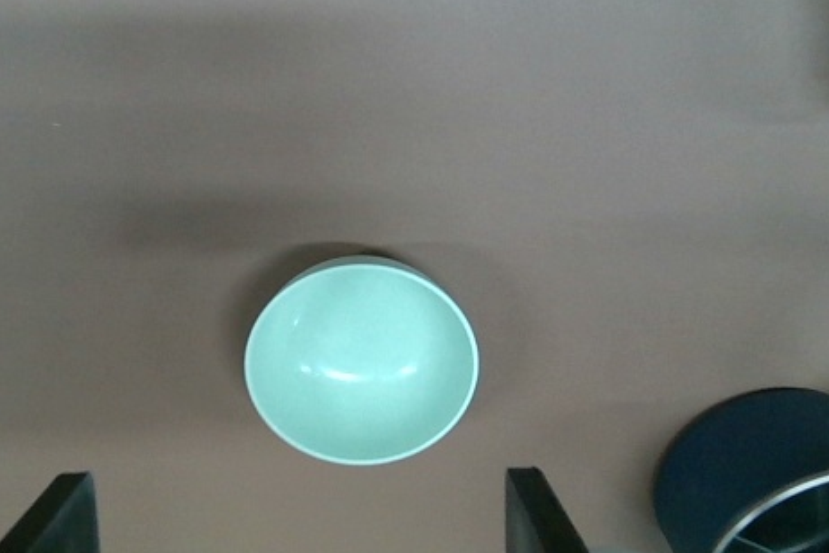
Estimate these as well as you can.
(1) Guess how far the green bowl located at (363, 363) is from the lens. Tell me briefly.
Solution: Depth: 17.5 in.
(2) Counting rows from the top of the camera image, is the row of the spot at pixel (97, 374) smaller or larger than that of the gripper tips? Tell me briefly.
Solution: The row number is smaller for the spot at pixel (97, 374).
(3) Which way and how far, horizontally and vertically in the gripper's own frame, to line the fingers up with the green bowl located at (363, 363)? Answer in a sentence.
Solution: It's 0.9 in to the right and 2.4 in down.
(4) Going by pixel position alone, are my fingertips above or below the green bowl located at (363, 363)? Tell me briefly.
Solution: In the frame, the fingertips are below the green bowl located at (363, 363).
